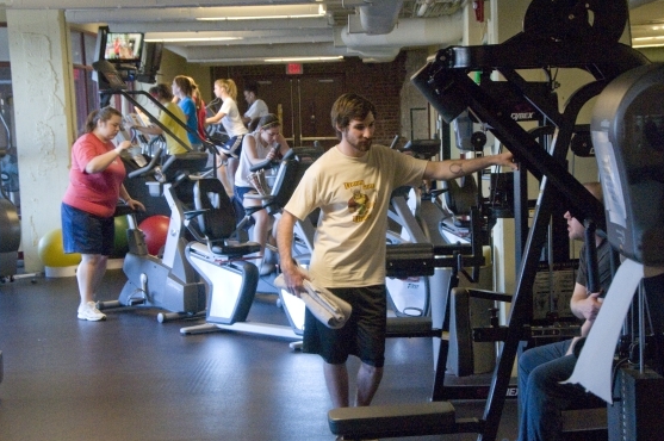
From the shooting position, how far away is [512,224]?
465cm

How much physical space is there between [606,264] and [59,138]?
7174mm

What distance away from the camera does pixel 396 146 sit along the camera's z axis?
8406 mm

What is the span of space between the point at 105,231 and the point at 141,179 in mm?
3089

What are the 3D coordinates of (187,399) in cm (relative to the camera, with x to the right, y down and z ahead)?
(-73, 91, 451)

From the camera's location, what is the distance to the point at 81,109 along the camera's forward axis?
37.0 ft

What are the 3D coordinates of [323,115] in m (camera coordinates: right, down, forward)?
(-0.17, -2.13, 17.87)

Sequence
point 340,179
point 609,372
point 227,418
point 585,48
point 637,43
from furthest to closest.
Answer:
point 637,43
point 227,418
point 340,179
point 585,48
point 609,372

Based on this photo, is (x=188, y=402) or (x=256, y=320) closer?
(x=188, y=402)

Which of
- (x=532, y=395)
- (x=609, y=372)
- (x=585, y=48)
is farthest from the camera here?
(x=532, y=395)

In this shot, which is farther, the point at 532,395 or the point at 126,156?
the point at 126,156

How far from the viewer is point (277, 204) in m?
5.57

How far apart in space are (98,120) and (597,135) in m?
5.23

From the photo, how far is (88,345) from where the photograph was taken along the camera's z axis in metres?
5.86

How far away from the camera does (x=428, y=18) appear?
11.1 metres

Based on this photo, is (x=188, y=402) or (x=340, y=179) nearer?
(x=340, y=179)

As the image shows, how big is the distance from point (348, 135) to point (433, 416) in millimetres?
1286

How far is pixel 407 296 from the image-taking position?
5.87 meters

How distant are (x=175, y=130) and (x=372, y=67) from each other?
967 cm

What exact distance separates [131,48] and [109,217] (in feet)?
5.98

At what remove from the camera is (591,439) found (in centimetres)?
330

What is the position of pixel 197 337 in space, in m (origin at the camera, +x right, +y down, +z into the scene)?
(-0.91, 0.79, 5.99)

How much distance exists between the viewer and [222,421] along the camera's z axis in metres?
4.14
